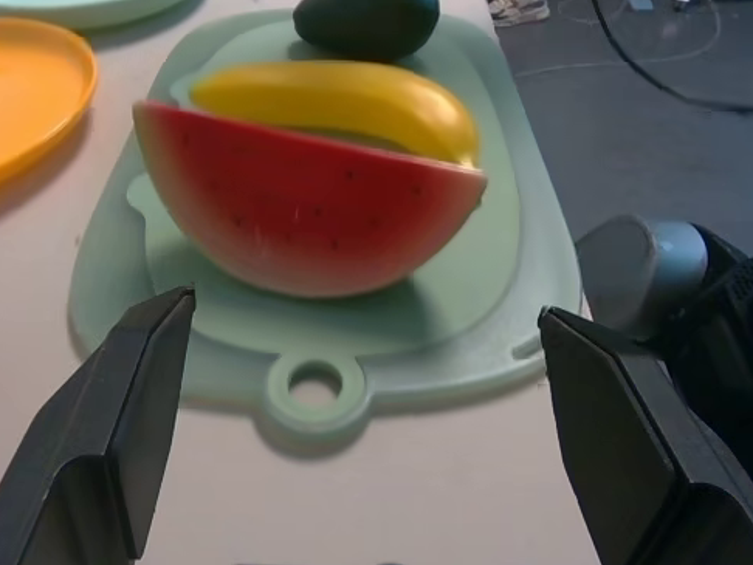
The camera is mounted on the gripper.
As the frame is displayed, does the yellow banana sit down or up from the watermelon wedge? up
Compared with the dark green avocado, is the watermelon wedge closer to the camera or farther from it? closer
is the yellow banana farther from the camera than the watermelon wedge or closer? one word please farther
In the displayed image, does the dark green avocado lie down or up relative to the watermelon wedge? up
